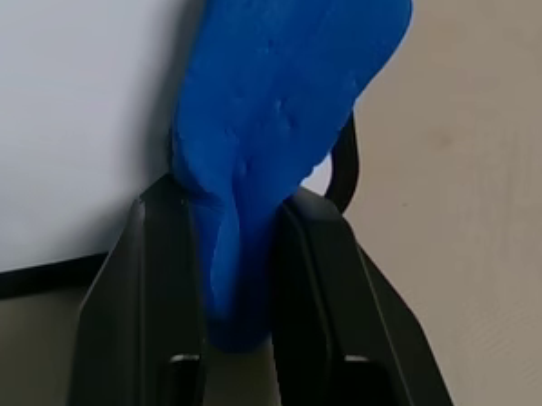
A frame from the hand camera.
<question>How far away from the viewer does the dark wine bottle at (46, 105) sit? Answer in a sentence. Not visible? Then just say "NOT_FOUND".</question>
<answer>NOT_FOUND</answer>
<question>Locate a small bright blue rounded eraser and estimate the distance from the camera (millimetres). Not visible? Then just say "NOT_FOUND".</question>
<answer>(280, 86), 119 mm</answer>
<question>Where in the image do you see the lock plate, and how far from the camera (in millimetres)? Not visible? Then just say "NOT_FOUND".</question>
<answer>NOT_FOUND</answer>
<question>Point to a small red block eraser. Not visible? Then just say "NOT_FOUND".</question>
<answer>NOT_FOUND</answer>
